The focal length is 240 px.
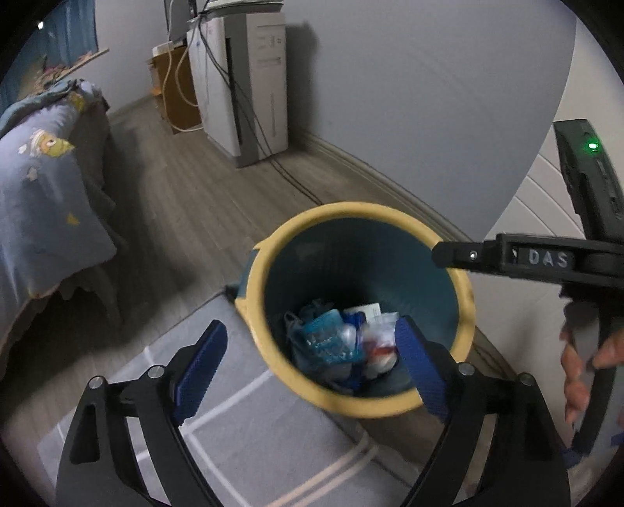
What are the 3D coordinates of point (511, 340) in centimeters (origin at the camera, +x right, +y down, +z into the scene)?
(46.2, 19.2, 39.3)

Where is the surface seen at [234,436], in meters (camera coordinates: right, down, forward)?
(-0.078, 0.177, 0.180)

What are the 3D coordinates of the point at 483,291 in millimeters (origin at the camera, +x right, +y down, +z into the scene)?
(374, 75, 429)

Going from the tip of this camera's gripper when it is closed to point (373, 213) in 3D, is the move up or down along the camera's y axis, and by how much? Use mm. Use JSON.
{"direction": "up", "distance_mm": 95}

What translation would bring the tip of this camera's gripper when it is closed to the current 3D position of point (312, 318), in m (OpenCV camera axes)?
(-0.001, 0.073, 0.284)

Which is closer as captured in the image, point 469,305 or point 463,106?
point 469,305

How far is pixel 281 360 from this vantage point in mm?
200

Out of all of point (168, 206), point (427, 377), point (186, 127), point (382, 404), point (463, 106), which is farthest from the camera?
point (186, 127)

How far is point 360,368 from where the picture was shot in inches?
14.48

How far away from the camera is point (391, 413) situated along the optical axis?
0.559 ft

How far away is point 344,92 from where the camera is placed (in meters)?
0.603

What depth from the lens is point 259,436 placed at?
183mm

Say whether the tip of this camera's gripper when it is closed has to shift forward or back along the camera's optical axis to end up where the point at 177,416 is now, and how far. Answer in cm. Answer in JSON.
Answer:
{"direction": "back", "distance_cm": 7.4}

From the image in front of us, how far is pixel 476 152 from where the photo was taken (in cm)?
41.2

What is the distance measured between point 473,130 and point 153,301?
0.859m

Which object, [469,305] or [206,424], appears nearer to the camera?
[206,424]

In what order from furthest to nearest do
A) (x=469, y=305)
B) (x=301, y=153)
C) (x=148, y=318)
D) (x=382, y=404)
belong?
(x=301, y=153) → (x=148, y=318) → (x=469, y=305) → (x=382, y=404)

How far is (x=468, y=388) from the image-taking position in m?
0.059

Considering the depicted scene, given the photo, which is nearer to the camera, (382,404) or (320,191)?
(382,404)

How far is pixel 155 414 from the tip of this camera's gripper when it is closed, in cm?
9.5

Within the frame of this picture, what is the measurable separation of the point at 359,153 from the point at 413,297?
533mm

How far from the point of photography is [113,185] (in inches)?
31.72

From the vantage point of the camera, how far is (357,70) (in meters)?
0.515

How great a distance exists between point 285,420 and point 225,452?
0.245ft

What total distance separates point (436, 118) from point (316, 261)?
1.472 feet

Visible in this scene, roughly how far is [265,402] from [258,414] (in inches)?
0.59

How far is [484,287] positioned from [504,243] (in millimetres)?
440
